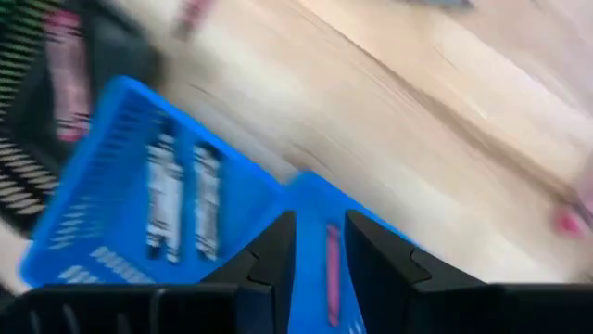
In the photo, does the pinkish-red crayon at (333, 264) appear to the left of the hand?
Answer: No.
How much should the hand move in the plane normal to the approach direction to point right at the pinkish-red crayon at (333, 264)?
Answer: Right 0.7 inches, down 3.4 inches.
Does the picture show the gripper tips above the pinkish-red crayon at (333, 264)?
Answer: Yes.
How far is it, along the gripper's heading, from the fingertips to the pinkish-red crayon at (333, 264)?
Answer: ~3.4 inches.
